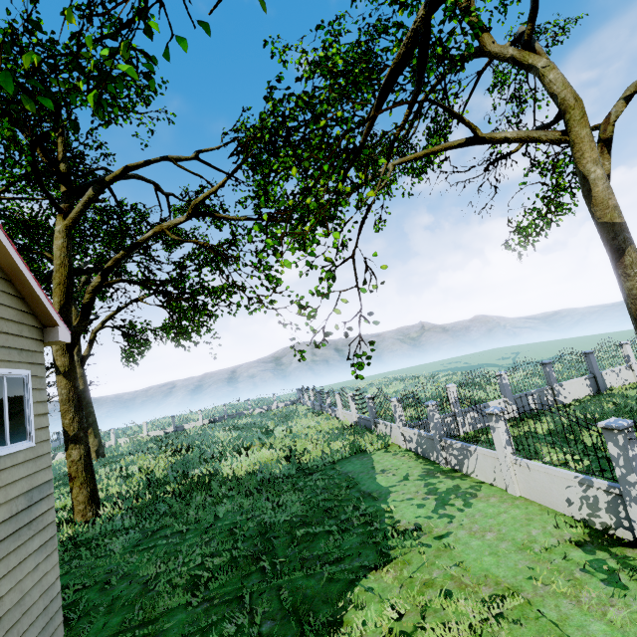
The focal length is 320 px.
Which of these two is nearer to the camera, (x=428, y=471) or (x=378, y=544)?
(x=378, y=544)

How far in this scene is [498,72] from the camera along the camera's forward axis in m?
26.6

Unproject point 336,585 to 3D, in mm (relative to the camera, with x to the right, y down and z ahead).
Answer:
(383, 5552, 6617)

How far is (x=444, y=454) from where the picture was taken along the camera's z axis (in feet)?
39.5

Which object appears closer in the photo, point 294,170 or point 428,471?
point 294,170

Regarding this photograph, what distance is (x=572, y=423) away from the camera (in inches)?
551

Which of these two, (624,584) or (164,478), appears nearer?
(624,584)

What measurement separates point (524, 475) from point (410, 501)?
127 inches

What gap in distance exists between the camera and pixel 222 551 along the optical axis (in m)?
8.59

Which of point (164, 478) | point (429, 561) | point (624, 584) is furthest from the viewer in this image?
point (164, 478)

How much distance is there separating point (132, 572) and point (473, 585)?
870 cm

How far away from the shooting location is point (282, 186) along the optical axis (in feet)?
32.4

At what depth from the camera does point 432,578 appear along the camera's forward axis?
6254 millimetres

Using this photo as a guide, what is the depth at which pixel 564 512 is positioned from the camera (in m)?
7.66

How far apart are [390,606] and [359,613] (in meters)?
0.59

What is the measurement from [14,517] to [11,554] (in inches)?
20.6

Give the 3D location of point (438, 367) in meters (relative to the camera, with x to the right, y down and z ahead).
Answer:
(23.46, 9.64, 62.31)

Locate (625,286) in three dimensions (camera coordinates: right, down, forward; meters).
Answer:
(12.04, -1.27, 12.49)

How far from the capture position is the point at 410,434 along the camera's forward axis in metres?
14.4

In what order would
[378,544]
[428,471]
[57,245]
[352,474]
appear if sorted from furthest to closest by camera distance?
1. [57,245]
2. [352,474]
3. [428,471]
4. [378,544]

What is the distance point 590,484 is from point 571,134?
13.8m

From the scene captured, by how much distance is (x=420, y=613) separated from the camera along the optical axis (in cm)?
548

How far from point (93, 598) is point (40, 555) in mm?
3727
